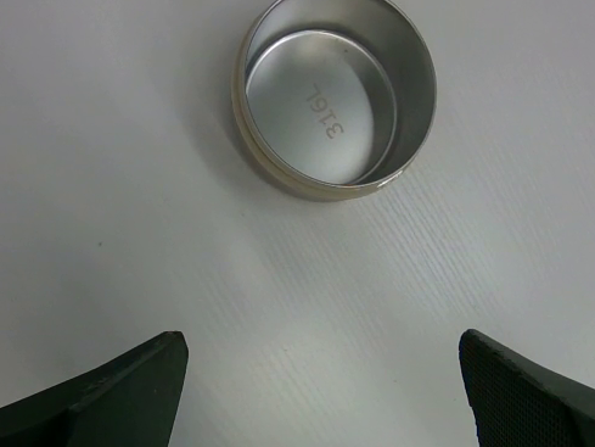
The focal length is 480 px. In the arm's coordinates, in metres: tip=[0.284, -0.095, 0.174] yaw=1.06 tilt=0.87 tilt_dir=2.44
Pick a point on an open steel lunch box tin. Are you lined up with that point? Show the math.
Open steel lunch box tin: at (336, 93)
Spot straight below the gripper: (267, 308)
Gap right in the image: about 0.044 m
Gap up in the image: about 0.136 m
Image right, in the arm's axes = (cos(yaw), sin(yaw)) = (cos(1.06), sin(1.06)) = (0.489, 0.872)
Image up, in the arm's axes = (-sin(yaw), cos(yaw)) = (-0.872, 0.489)
Move = gap right * image right + gap up * image up = 0.044 * (0.489, 0.872) + 0.136 * (-0.872, 0.489) = (-0.097, 0.105) m
Target = tip + move = (0.284, -0.095) + (-0.097, 0.105) = (0.187, 0.010) m
Length of the move = sqrt((-0.097)^2 + 0.105^2) = 0.143 m
Lined up (within 0.02 m)? 0.143 >= 0.02, so no
